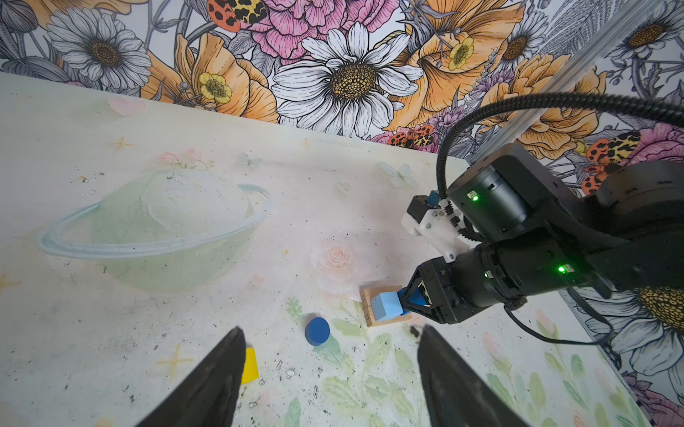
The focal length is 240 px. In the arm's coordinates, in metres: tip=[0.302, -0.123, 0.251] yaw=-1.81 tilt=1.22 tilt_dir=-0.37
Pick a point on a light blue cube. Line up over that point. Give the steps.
Light blue cube: pixel (385, 304)
Going straight down, the gripper lands at: (254, 403)
Gap right in the image ≈ 0.154 m
Gap up in the image ≈ 0.103 m
Image right, in the arm's axes = (cos(yaw), sin(yaw)) = (cos(-1.81), sin(-1.81)) = (-0.237, -0.972)
Image up, in the arm's axes = (-sin(yaw), cos(yaw)) = (0.972, -0.237)
Move = gap right × image right + gap up × image up = 0.154 × (-0.237, -0.972) + 0.103 × (0.972, -0.237) = (0.064, -0.174) m
Target = tip + move = (0.302, -0.123) + (0.064, -0.174) = (0.366, -0.297) m
Distance to move = √(0.064² + (-0.174)²) = 0.185 m
Lined up before moving (within 0.02 m)? 0.185 ≥ 0.02, so no
